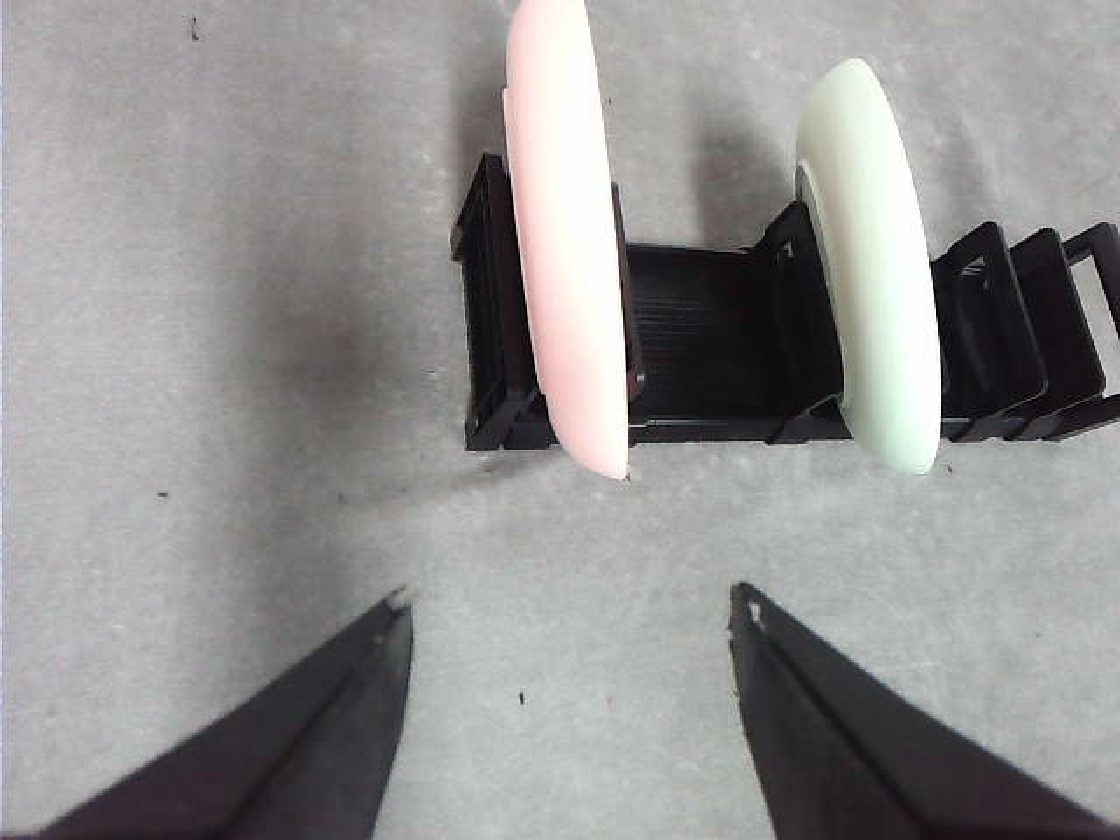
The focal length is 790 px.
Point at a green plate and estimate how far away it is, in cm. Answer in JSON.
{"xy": [868, 261], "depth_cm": 31.0}
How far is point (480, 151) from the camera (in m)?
0.454
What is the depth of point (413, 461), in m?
0.384
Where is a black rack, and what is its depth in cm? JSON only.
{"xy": [702, 333], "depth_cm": 45.4}
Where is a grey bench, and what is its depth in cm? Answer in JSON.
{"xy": [228, 315], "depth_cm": 37.7}
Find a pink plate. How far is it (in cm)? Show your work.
Pixel: (571, 230)
Edge pixels: (518, 246), (616, 234)
Apparent span = √((616 - 518)² + (246 - 234)²) = 99 px
Physical span ≈ 3.4 cm
Distance from the camera = focal length × physical span / apparent span = 790 × 3.4 / 99 = 27.1 cm
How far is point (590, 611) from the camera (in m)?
0.389
